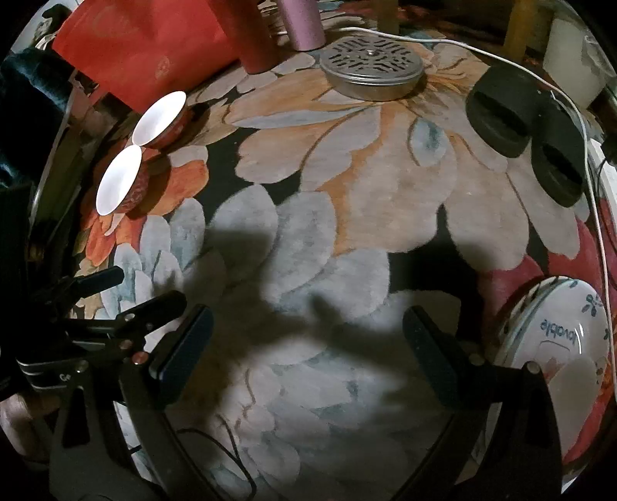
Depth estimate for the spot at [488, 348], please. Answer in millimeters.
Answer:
Approximately 150mm.
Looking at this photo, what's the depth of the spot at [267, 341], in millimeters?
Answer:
Depth: 199mm.
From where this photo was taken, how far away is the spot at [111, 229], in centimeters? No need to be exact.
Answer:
Somewhere near 30cm.
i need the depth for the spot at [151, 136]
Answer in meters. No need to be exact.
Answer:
That's 0.30m.
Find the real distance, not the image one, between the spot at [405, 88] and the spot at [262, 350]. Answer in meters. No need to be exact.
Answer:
Estimated: 0.32m.
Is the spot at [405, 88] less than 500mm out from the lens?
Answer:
yes
